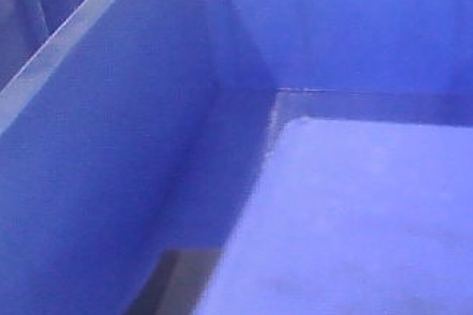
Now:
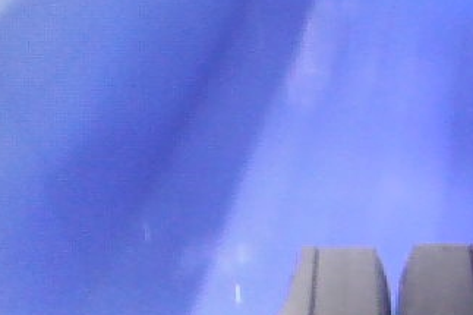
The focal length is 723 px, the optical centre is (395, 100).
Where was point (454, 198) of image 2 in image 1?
hidden
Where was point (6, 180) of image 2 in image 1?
[0, 295]
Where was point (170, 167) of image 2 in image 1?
[147, 262]
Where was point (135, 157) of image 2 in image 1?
[114, 257]
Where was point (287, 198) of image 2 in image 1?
hidden
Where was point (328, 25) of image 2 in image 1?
[292, 112]
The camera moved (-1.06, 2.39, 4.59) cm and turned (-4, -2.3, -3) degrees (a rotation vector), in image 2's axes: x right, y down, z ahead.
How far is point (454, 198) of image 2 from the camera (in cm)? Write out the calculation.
Match in image 1: hidden, so can't triangulate
Estimated depth ≈ 45.3 cm
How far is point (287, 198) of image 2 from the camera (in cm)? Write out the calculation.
Match in image 1: hidden, so can't triangulate
Estimated depth ≈ 45.0 cm
